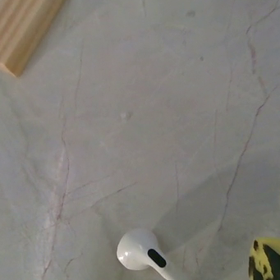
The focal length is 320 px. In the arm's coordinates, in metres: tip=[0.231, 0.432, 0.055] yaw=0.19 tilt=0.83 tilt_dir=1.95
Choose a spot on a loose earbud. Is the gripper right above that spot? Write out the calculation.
Loose earbud: at (146, 252)
Going straight down, the gripper lands at: (130, 255)
Gap right in the image: about 0.007 m
Gap up in the image: about 0.001 m
Image right, in the arm's axes = (cos(yaw), sin(yaw)) = (cos(0.19), sin(0.19)) = (0.982, 0.189)
Image up, in the arm's axes = (-sin(yaw), cos(yaw)) = (-0.189, 0.982)
Move = gap right * image right + gap up * image up = 0.007 * (0.982, 0.189) + 0.001 * (-0.189, 0.982) = (0.007, 0.002) m
Target = tip + move = (0.231, 0.432) + (0.007, 0.002) = (0.238, 0.434) m
Length of the move = sqrt(0.007^2 + 0.002^2) = 0.007 m
Lined up (within 0.02 m)? 0.007 < 0.02, so yes
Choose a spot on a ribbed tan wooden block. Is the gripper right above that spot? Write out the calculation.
Ribbed tan wooden block: at (20, 16)
Going straight down, the gripper lands at: (130, 255)
Gap right in the image: about -0.054 m
Gap up in the image: about 0.118 m
Image right, in the arm's axes = (cos(yaw), sin(yaw)) = (cos(0.19), sin(0.19)) = (0.982, 0.189)
Image up, in the arm's axes = (-sin(yaw), cos(yaw)) = (-0.189, 0.982)
Move = gap right * image right + gap up * image up = -0.054 * (0.982, 0.189) + 0.118 * (-0.189, 0.982) = (-0.075, 0.106) m
Target = tip + move = (0.231, 0.432) + (-0.075, 0.106) = (0.156, 0.538) m
Length of the move = sqrt((-0.075)^2 + 0.106^2) = 0.130 m
Lined up (within 0.02 m)? 0.130 >= 0.02, so no
